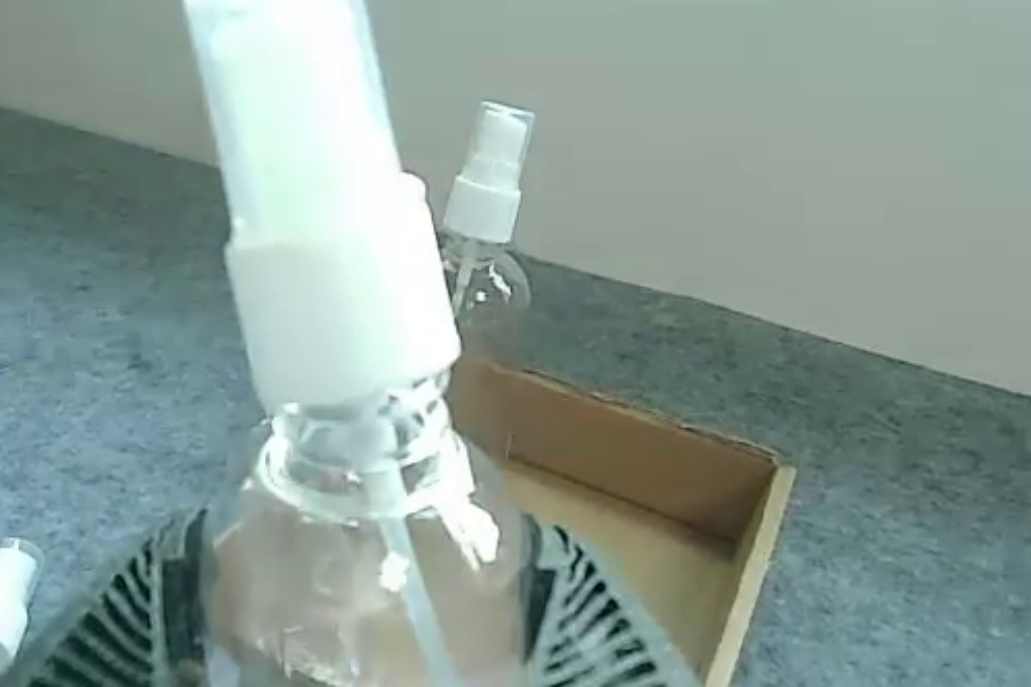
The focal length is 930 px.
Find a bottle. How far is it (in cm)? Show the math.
Position in the image: (486, 277)
Opposite edges: (484, 357), (490, 102)
Size in the image = sqrt((490 - 484)^2 + (357 - 102)^2) = 255 px
Real size: about 8.4 cm
Distance = focal length * real size / size in the image = 930 * 8.4 / 255 = 30.6 cm
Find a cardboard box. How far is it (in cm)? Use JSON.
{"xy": [679, 503], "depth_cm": 34.1}
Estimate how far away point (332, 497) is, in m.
0.102
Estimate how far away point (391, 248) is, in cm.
9.5
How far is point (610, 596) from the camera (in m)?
0.105
